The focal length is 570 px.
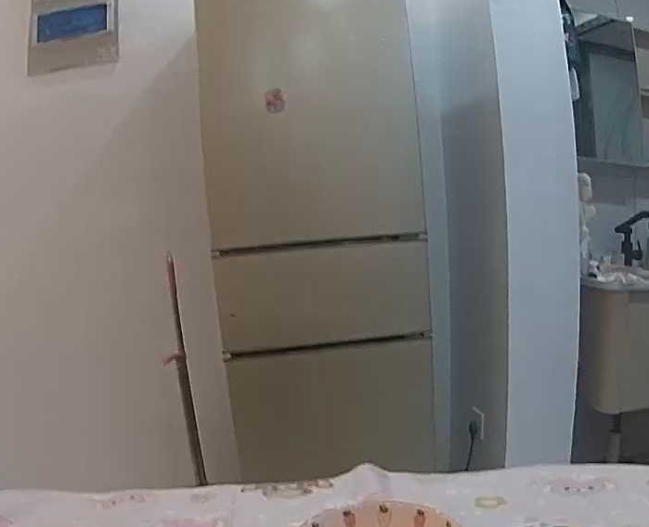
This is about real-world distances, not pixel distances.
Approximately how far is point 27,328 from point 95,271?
0.31 metres

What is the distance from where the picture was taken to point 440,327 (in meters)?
1.96

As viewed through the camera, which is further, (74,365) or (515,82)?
(74,365)

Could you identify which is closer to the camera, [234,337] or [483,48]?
[234,337]

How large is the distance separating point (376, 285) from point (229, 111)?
54.6cm

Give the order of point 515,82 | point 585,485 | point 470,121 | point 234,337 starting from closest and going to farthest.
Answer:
point 585,485
point 234,337
point 515,82
point 470,121

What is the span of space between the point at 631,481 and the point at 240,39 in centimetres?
122.6

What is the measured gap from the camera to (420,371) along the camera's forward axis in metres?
1.40

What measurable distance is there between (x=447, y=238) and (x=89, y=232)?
46.63 inches

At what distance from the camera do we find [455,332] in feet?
6.27

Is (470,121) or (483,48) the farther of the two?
(470,121)

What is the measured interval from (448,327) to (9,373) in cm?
153.6

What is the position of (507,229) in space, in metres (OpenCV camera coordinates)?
(0.493, -0.106, 1.505)

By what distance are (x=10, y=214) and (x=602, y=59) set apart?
2193 mm

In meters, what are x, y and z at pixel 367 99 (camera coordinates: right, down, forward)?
(0.101, -0.404, 1.355)

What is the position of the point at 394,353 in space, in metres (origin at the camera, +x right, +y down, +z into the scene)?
(0.172, 0.221, 1.389)

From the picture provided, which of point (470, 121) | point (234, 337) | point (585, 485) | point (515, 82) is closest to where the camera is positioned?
point (585, 485)

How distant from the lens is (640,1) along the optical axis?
200.3 centimetres

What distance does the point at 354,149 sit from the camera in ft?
4.45

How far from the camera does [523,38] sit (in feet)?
4.84

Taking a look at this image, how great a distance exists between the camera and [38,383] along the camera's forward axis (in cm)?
173.3

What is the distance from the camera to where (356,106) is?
135.3 centimetres

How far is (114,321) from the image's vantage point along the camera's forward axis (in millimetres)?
1761
